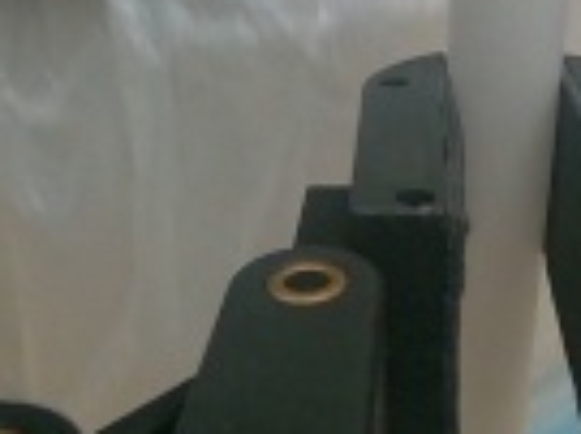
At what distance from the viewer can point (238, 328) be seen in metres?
0.070

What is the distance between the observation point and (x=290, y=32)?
0.342 feet

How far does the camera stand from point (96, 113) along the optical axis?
11.5 centimetres

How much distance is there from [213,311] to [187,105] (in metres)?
0.030

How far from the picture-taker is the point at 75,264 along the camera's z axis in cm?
13.0

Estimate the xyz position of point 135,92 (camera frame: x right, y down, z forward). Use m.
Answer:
(-0.018, -0.015, 0.110)

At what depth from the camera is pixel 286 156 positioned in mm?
113

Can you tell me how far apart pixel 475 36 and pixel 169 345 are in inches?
2.43

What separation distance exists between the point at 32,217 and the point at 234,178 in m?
0.030

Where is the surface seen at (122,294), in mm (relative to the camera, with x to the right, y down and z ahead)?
(-22, 10, 129)

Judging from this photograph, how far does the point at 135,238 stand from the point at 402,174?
0.161 feet

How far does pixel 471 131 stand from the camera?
0.326 ft

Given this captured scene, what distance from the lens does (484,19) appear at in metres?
0.094

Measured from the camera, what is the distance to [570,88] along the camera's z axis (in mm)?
95

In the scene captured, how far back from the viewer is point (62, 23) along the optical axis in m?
0.111

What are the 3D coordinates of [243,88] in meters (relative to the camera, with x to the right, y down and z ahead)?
(-0.005, -0.015, 0.108)
